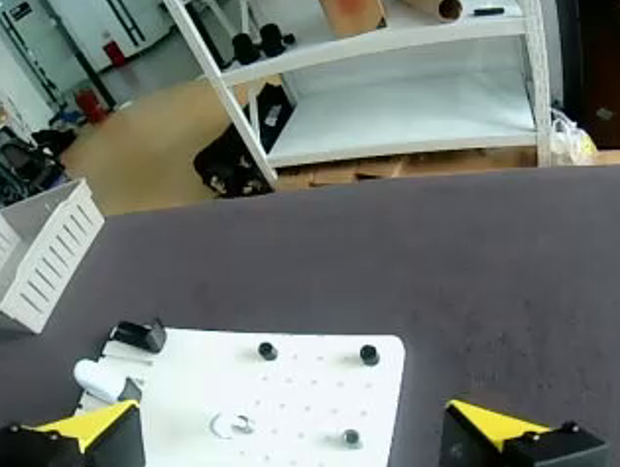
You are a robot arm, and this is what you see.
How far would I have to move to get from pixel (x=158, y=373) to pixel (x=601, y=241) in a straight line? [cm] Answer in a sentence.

The estimated distance from pixel (x=601, y=241) to pixel (x=158, y=373) is 39.2cm.

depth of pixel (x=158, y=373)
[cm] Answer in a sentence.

The distance between the lens and pixel (x=158, y=373) is 33.7cm.

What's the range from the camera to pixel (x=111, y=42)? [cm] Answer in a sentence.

The depth of pixel (x=111, y=42) is 368.9cm.

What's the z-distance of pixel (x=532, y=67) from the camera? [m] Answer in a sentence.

The estimated depth of pixel (x=532, y=67) from the camera is 1.119m.

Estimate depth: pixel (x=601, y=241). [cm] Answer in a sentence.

Seen from the camera, pixel (x=601, y=241) lies at a depth of 27.6cm.

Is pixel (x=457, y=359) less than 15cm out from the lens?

No.

